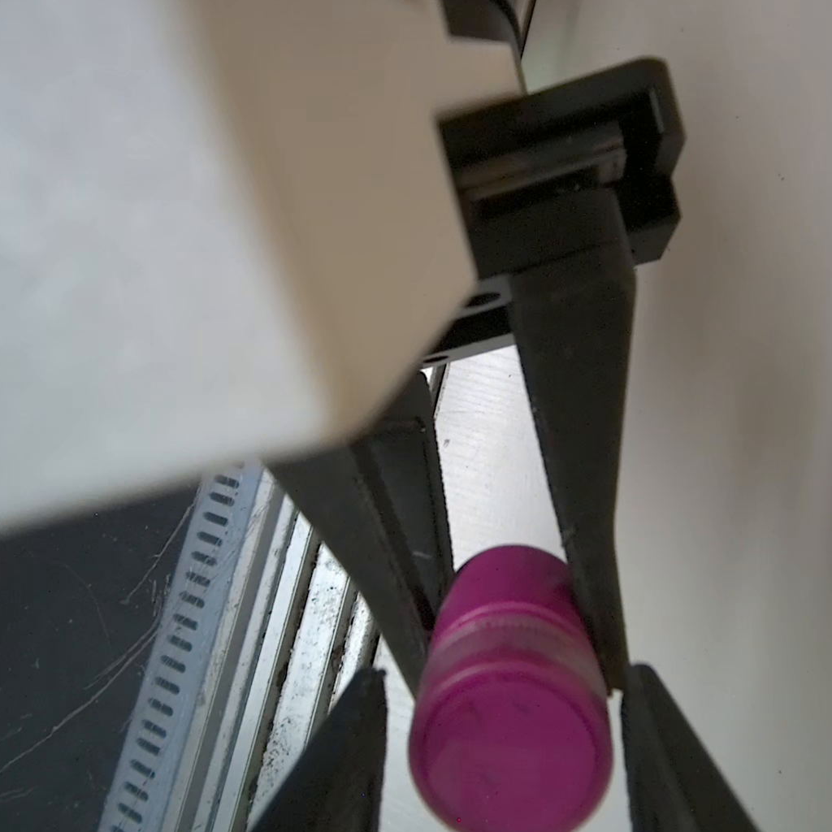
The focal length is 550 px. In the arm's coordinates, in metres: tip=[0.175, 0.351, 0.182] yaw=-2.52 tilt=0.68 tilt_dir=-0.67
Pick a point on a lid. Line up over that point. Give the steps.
Lid: pixel (512, 758)
Where the gripper would land: (495, 706)
Error right in the image ≈ 0.004 m
Error up in the image ≈ -0.004 m
Image right, in the arm's axes = (cos(yaw), sin(yaw)) = (cos(-2.52), sin(-2.52)) = (-0.813, -0.582)
Image up, in the arm's axes = (-sin(yaw), cos(yaw)) = (0.582, -0.813)
Move = error right × image right + error up × image up = 0.004 × (-0.813, -0.582) + (-0.004) × (0.582, -0.813) = (-0.006, 0.001) m
Goal = tip + move = (0.175, 0.351) + (-0.006, 0.001) = (0.169, 0.352) m
Length of the move = √((-0.006)² + 0.001²) = 0.006 m
Already lined up (within 0.02 m)? 0.006 < 0.02, so yes
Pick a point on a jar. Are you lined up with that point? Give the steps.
Jar: pixel (504, 589)
Where the gripper would land: (495, 706)
Error right in the image ≈ 0.001 m
Error up in the image ≈ 0.018 m
Image right, in the arm's axes = (cos(yaw), sin(yaw)) = (cos(-2.52), sin(-2.52)) = (-0.813, -0.582)
Image up, in the arm's axes = (-sin(yaw), cos(yaw)) = (0.582, -0.813)
Move = error right × image right + error up × image up = 0.001 × (-0.813, -0.582) + 0.018 × (0.582, -0.813) = (0.010, -0.015) m
Goal = tip + move = (0.175, 0.351) + (0.010, -0.015) = (0.185, 0.336) m
Length of the move = √(0.010² + (-0.015)²) = 0.018 m
Lined up (within 0.02 m)? 0.018 < 0.02, so yes
